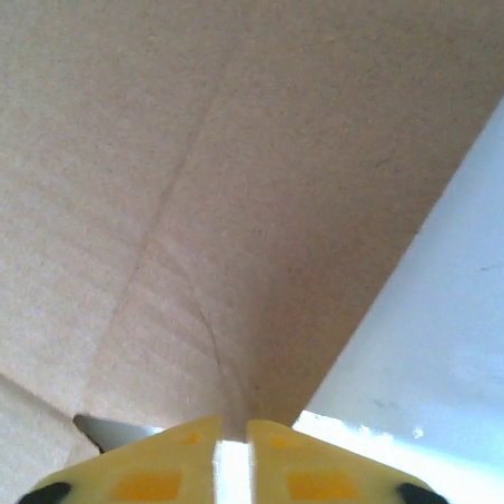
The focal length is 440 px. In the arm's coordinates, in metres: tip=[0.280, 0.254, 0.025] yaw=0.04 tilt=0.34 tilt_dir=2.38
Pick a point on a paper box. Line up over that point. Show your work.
Paper box: at (156, 199)
Going straight down, the gripper lands at: (246, 416)
Offset right in the image ≈ -0.022 m
Offset up in the image ≈ 0.050 m
Image right, in the arm's axes = (cos(yaw), sin(yaw)) = (cos(0.04), sin(0.04)) = (0.999, 0.040)
Image up, in the arm's axes = (-sin(yaw), cos(yaw)) = (-0.040, 0.999)
Move = offset right × image right + offset up × image up = -0.022 × (0.999, 0.040) + 0.050 × (-0.040, 0.999) = (-0.024, 0.049) m
New position = tip + move = (0.280, 0.254) + (-0.024, 0.049) = (0.256, 0.303) m
Distance to move = √((-0.024)² + 0.049²) = 0.055 m
Lined up before moving (within 0.02 m)? 0.055 ≥ 0.02, so no
